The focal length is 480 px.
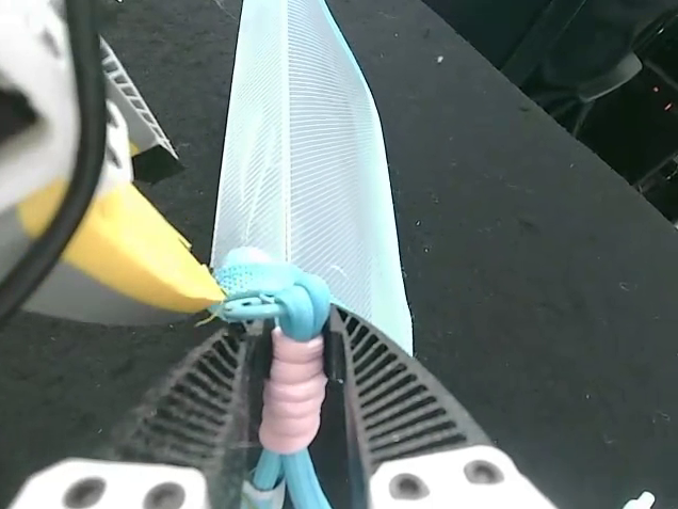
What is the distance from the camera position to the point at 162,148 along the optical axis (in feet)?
0.500

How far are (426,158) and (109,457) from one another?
0.282 meters

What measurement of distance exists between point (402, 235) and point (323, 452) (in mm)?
133

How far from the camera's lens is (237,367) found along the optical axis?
0.105 meters

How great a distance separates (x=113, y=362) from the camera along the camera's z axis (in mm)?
203

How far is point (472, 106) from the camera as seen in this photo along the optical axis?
369 millimetres

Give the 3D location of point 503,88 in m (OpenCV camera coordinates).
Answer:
(0.134, -0.135, 0.395)

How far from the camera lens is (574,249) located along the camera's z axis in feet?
1.051

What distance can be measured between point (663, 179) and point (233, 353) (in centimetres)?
133.1

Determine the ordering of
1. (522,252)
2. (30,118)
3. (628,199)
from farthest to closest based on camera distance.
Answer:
1. (628,199)
2. (522,252)
3. (30,118)

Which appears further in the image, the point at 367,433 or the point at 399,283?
the point at 399,283

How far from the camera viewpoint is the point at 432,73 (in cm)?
37.7

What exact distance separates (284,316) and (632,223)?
0.330 metres

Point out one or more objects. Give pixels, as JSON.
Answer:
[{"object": "pull cord", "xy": [277, 473]}, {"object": "pouch", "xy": [302, 158]}]

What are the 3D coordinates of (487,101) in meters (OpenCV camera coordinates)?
(0.116, -0.119, 0.378)

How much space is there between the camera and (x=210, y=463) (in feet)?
0.266

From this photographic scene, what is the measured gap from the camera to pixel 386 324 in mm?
223

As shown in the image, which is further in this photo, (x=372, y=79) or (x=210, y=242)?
(x=372, y=79)
